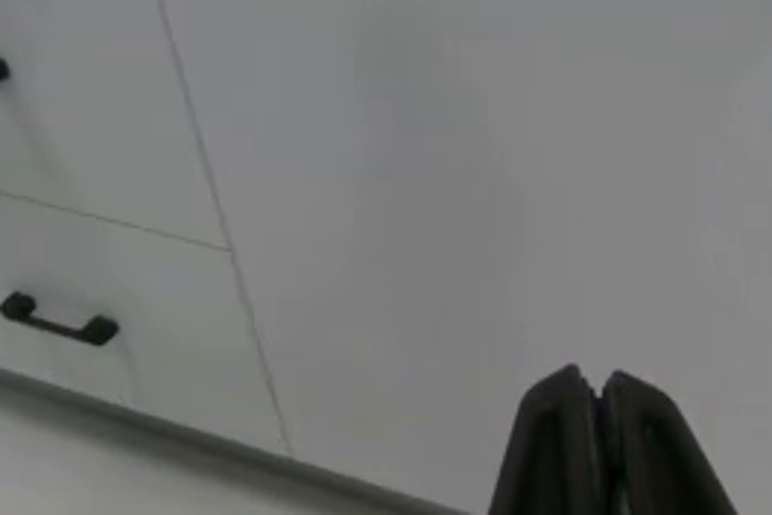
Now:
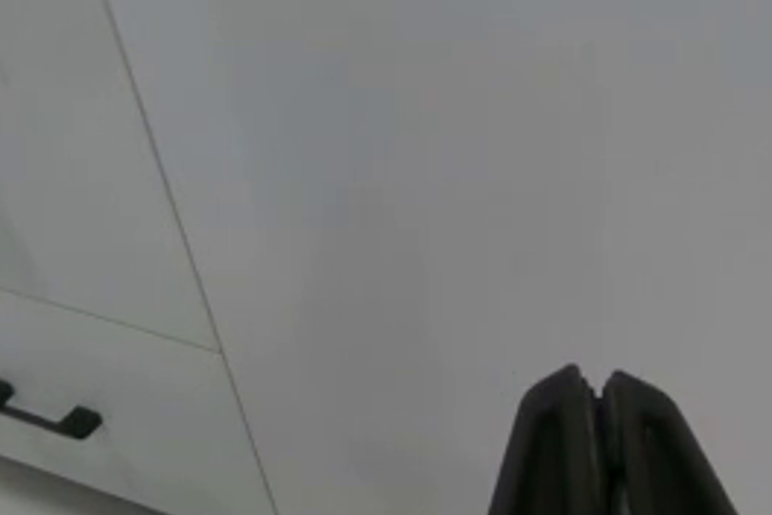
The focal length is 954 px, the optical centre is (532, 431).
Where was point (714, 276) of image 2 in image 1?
[659, 144]
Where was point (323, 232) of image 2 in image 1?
[322, 122]
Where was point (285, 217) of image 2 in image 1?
[288, 110]
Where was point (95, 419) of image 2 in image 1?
[112, 327]
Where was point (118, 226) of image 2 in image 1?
[139, 128]
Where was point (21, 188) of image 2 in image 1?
[52, 95]
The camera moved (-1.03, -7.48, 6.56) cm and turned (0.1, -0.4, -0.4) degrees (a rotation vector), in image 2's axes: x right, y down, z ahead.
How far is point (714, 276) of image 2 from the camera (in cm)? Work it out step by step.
In image 1: (659, 144)
Lens distortion: small
Corrected for the turn = (659, 144) rotated by (-0.1, 0.4, 0.4) degrees = (668, 146)
Shift in y = 146 - 276 = -130 px
Pixels from centre = 146 - 431 = -285 px
Depth = (focal length * move down - pixels from centre * move ahead) / shift = (954 * (-7.48) - (-285) * 6.56) / (-130) = (-7135.92 - (-1869.6)) / (-130) = -5266.32 / (-130) = 40.5 cm
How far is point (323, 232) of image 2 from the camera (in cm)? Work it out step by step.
In image 1: (322, 122)
Lens distortion: small
Corrected for the turn = (322, 122) rotated by (-0.1, 0.4, 0.4) degrees = (331, 123)
Shift in y = 123 - 232 = -109 px
Pixels from centre = 123 - 431 = -308 px
Depth = (focal length * move down - pixels from centre * move ahead) / shift = (954 * (-7.48) - (-308) * 6.56) / (-109) = (-7135.92 - (-2020.48)) / (-109) = -5115.44 / (-109) = 46.9 cm
